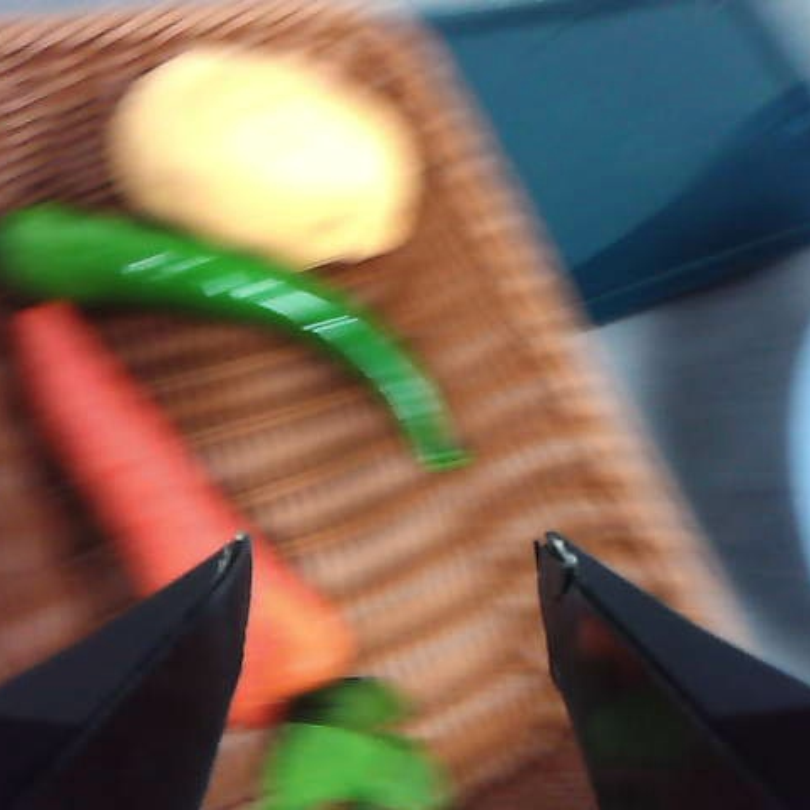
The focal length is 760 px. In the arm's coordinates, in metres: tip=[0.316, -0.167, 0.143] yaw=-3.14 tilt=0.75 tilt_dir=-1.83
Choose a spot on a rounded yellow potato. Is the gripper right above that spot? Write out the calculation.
Rounded yellow potato: pixel (267, 152)
Spot straight below the gripper: (322, 614)
Error right in the picture ≈ -0.025 m
Error up in the picture ≈ 0.133 m
Picture right, in the arm's axes = (cos(yaw), sin(yaw)) = (cos(-3.14), sin(-3.14)) = (-1.000, -0.002)
Picture up, in the arm's axes = (-sin(yaw), cos(yaw)) = (0.002, -1.000)
Move = error right * picture right + error up * picture up = -0.025 * (-1.000, -0.002) + 0.133 * (0.002, -1.000) = (0.025, -0.133) m
Target = tip + move = (0.316, -0.167) + (0.025, -0.133) = (0.341, -0.300) m
Distance to move = sqrt(0.025^2 + (-0.133)^2) = 0.135 m
Lined up (within 0.02 m)? 0.135 >= 0.02, so no
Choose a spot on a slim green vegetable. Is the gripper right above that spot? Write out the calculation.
Slim green vegetable: pixel (232, 296)
Spot straight below the gripper: (322, 614)
Error right in the picture ≈ -0.032 m
Error up in the picture ≈ 0.102 m
Picture right, in the arm's axes = (cos(yaw), sin(yaw)) = (cos(-3.14), sin(-3.14)) = (-1.000, -0.002)
Picture up, in the arm's axes = (-sin(yaw), cos(yaw)) = (0.002, -1.000)
Move = error right * picture right + error up * picture up = -0.032 * (-1.000, -0.002) + 0.102 * (0.002, -1.000) = (0.032, -0.102) m
Target = tip + move = (0.316, -0.167) + (0.032, -0.102) = (0.348, -0.269) m
Distance to move = sqrt(0.032^2 + (-0.102)^2) = 0.107 m
Lined up (within 0.02 m)? 0.107 >= 0.02, so no
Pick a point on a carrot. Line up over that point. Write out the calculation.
Carrot: pixel (140, 473)
Spot straight below the gripper: (322, 614)
Error right in the picture ≈ -0.053 m
Error up in the picture ≈ 0.040 m
Picture right, in the arm's axes = (cos(yaw), sin(yaw)) = (cos(-3.14), sin(-3.14)) = (-1.000, -0.002)
Picture up, in the arm's axes = (-sin(yaw), cos(yaw)) = (0.002, -1.000)
Move = error right * picture right + error up * picture up = -0.053 * (-1.000, -0.002) + 0.040 * (0.002, -1.000) = (0.053, -0.040) m
Target = tip + move = (0.316, -0.167) + (0.053, -0.040) = (0.369, -0.207) m
Distance to move = sqrt(0.053^2 + (-0.040)^2) = 0.066 m
Lined up already (within 0.02 m)? 0.066 >= 0.02, so no
